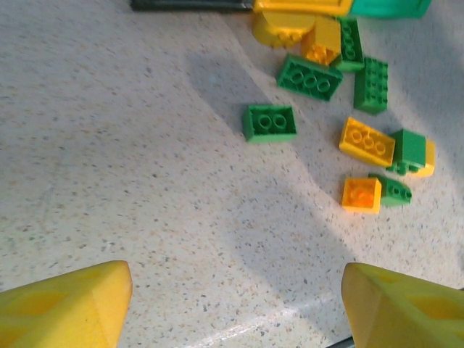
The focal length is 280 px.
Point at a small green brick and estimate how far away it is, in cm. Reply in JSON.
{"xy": [371, 81], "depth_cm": 32.2}
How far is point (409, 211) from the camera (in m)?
0.327
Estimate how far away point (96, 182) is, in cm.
24.1
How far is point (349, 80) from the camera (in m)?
0.343
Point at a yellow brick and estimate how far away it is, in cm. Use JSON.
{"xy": [361, 141], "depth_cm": 30.6}
